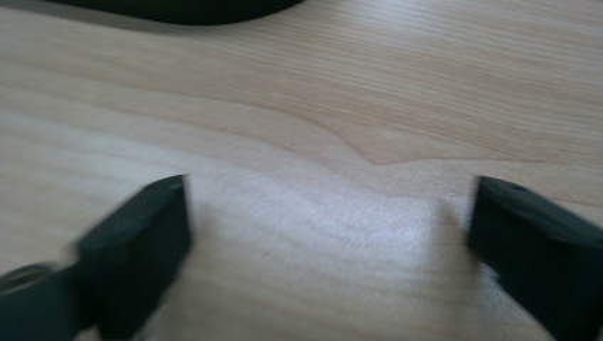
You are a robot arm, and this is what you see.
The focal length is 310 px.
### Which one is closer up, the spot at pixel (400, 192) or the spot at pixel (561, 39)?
The spot at pixel (400, 192)

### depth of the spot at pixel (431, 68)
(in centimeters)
About 12.6 centimetres

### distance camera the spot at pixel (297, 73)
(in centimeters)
About 12.5 centimetres

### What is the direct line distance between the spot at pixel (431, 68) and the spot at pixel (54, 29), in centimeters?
About 16.2 centimetres

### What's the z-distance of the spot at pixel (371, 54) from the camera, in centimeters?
About 12.9 centimetres

